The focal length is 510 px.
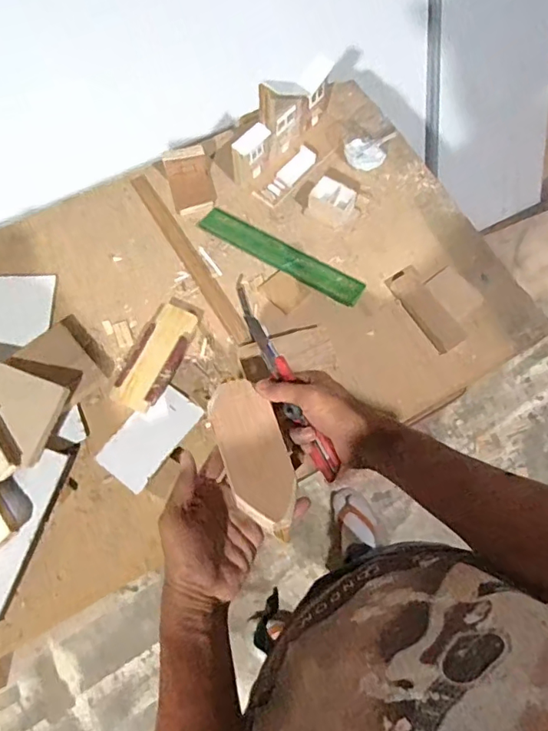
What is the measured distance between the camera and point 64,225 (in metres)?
0.744

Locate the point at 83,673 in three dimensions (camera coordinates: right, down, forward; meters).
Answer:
(-0.466, 0.753, 1.241)

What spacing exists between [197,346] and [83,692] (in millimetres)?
1035

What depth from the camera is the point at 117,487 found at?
0.614m

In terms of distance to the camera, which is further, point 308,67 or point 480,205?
point 480,205

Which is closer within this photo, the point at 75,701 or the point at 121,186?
the point at 121,186

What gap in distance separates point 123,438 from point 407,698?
45.5cm

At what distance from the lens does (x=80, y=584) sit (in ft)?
1.913

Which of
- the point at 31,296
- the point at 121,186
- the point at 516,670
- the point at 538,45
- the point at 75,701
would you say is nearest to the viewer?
the point at 516,670

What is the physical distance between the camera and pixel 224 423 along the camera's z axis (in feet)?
1.635

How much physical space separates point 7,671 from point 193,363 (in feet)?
3.468

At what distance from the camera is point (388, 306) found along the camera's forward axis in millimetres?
716

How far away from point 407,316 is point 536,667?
1.704 feet

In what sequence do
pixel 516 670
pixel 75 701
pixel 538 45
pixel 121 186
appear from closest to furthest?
pixel 516 670
pixel 121 186
pixel 75 701
pixel 538 45

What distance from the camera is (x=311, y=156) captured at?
79.8cm

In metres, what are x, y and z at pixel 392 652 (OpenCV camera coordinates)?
(0.073, 0.175, 0.311)

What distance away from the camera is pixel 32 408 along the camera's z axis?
601mm

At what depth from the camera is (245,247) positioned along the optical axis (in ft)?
2.426

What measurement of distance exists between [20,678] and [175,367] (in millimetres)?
1072

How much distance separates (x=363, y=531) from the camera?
4.332ft

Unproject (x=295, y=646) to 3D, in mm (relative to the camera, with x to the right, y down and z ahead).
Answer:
(16, 211, 380)

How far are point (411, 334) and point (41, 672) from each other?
121.9 cm

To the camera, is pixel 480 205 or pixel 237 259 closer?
pixel 237 259
